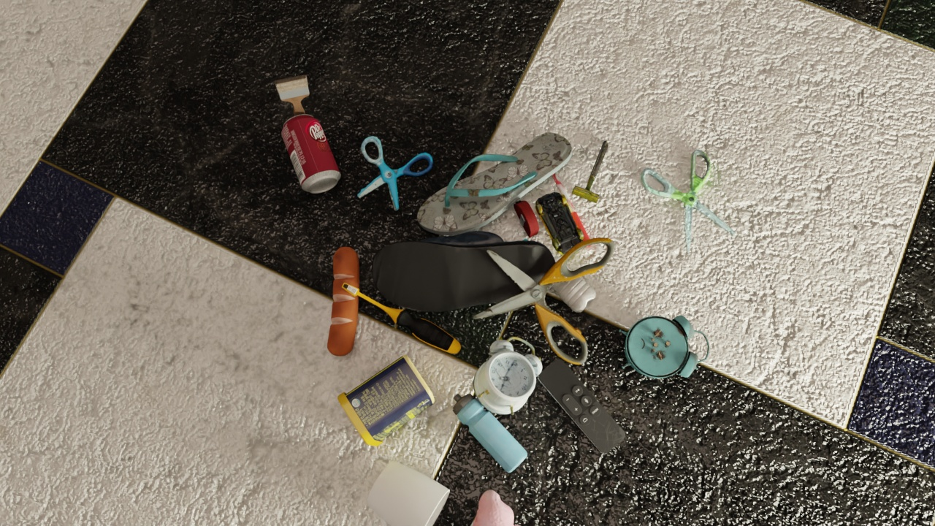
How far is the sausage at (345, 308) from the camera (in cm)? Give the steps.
Edge pixels: (347, 246), (340, 356)
Real span across the view ≈ 16.3 cm
Span in the image = sqrt((347 - 340)^2 + (356 - 246)^2) = 110 px
Focal length ≈ 670 px
Depth = focal length * real span / span in the image = 670 * 16.3 / 110 = 99.3 cm
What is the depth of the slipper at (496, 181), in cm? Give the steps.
Edge pixels: (427, 231), (555, 133)
Real span across the view ≈ 24.6 cm
Span in the image = sqrt((555 - 427)^2 + (231 - 133)^2) = 161 px
Depth = focal length * real span / span in the image = 670 * 24.6 / 161 = 102.4 cm
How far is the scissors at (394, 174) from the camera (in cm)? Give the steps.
Edge pixels: (360, 145), (431, 168)
Real span across the view ≈ 11.8 cm
Span in the image = sqrt((431 - 360)^2 + (168 - 145)^2) = 75 px
Depth = focal length * real span / span in the image = 670 * 11.8 / 75 = 105.4 cm
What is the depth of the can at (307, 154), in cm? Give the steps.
Edge pixels: (295, 114), (325, 191)
Real span across the view ≈ 12.9 cm
Span in the image = sqrt((325 - 295)^2 + (191 - 114)^2) = 83 px
Depth = focal length * real span / span in the image = 670 * 12.9 / 83 = 104.1 cm
